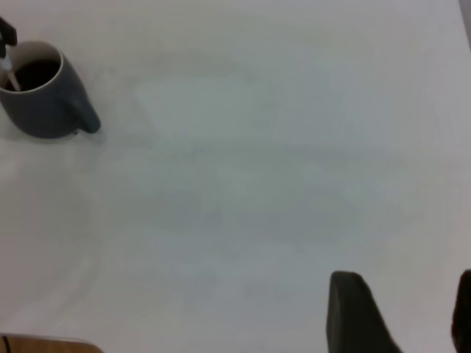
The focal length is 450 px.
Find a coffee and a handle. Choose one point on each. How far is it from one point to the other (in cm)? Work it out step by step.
Coffee: pixel (37, 73), depth ~ 52.1 cm
Handle: pixel (79, 104), depth ~ 49.9 cm
Gap across the image ~ 6.8 cm
Depth gap = 52.1 - 49.9 = 2.2 cm
Total distance = sqrt(gap across the image**2 + depth gap**2) = sqrt(6.8**2 + 2.2**2) = 7.1 cm
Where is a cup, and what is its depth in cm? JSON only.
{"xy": [51, 107], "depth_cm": 48.1}
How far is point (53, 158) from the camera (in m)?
0.528
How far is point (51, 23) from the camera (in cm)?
63.0
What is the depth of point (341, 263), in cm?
47.8
